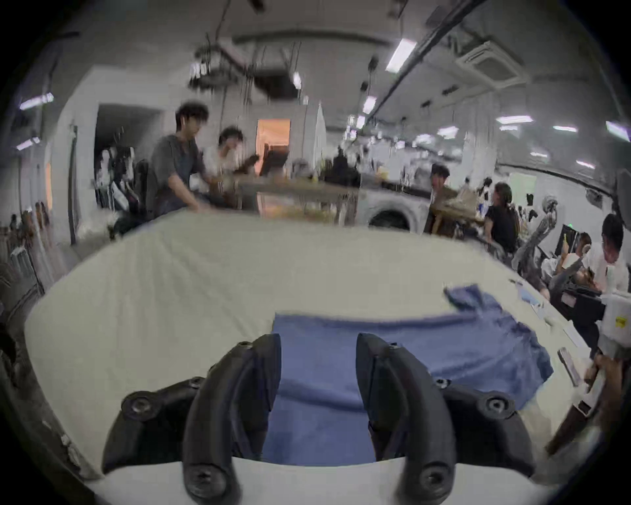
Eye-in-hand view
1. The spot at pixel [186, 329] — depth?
263 millimetres
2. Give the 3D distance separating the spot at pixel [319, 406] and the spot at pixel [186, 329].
252 millimetres
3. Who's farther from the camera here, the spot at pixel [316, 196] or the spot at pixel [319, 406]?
the spot at pixel [316, 196]
